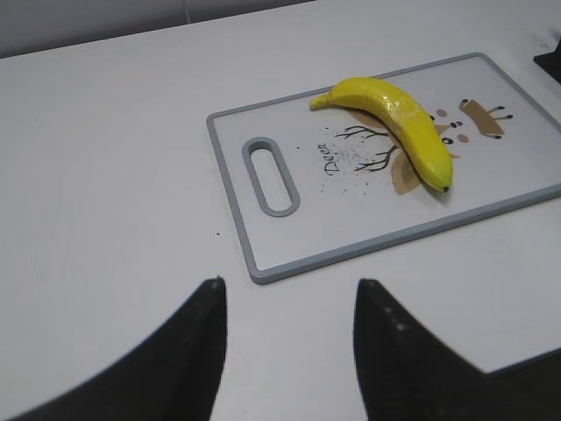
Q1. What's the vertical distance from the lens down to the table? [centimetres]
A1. 33.8

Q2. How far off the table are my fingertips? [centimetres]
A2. 22.4

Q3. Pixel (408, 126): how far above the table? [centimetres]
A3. 3.3

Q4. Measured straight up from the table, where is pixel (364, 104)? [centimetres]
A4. 2.1

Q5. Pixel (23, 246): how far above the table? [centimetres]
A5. 0.0

